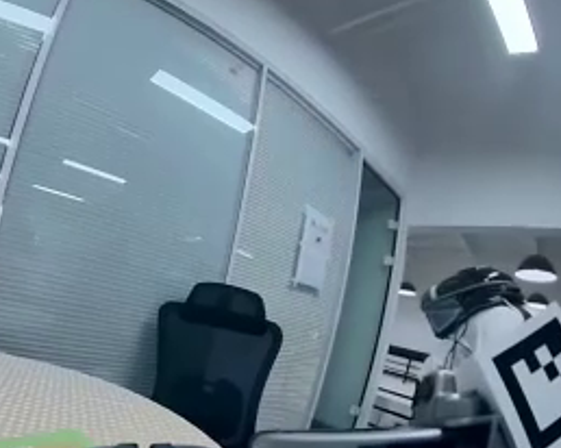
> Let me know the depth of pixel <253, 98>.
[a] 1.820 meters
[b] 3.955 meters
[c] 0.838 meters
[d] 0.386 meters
a
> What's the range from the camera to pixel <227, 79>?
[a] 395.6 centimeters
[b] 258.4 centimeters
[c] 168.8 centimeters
c
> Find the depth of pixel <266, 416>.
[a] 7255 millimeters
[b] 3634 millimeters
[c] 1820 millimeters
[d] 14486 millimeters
c
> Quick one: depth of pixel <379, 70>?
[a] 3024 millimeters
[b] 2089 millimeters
a
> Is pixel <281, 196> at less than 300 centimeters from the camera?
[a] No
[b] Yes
b
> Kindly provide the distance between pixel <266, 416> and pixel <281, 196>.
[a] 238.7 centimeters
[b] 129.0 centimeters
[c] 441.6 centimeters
b
